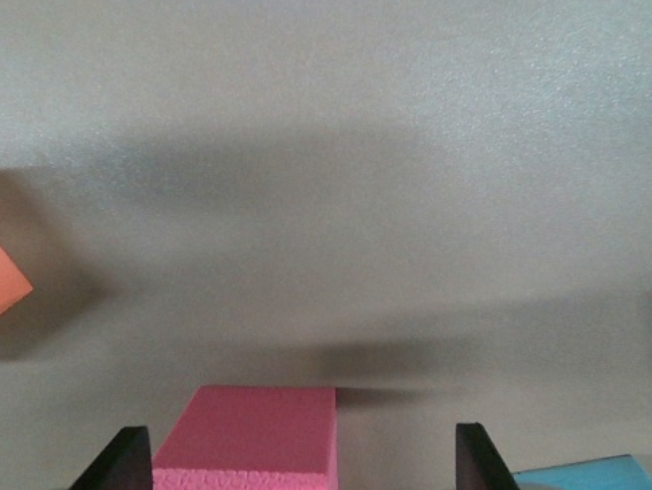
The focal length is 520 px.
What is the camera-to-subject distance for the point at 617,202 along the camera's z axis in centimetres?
19.7

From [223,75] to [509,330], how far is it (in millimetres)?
152

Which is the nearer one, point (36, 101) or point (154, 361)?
point (36, 101)

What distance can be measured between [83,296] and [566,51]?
0.215 m

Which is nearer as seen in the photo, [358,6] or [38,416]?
[358,6]

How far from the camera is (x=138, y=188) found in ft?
0.690

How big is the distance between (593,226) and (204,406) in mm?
170

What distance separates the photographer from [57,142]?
209 mm

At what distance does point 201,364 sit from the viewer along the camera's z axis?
225 millimetres

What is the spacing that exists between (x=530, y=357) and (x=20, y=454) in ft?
0.765

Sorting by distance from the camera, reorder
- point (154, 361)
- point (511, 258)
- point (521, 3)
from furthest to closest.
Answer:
point (154, 361) > point (511, 258) > point (521, 3)

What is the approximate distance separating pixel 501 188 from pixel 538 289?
0.044 meters

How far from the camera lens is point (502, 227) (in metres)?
0.202

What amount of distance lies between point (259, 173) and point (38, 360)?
5.13 inches

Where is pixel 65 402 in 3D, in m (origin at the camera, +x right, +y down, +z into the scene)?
(-0.117, 0.070, 0.234)

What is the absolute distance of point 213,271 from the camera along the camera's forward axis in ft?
0.707

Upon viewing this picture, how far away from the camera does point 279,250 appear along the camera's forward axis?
21.1 centimetres

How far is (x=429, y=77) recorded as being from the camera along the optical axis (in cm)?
19.2

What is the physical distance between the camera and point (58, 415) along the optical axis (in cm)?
23.6

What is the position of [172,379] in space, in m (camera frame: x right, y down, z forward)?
(-0.067, 0.058, 0.227)

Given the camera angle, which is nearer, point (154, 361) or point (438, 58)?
point (438, 58)

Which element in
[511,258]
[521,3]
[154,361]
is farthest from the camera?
[154,361]

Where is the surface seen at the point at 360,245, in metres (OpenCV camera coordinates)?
(0.014, 0.000, 0.208)
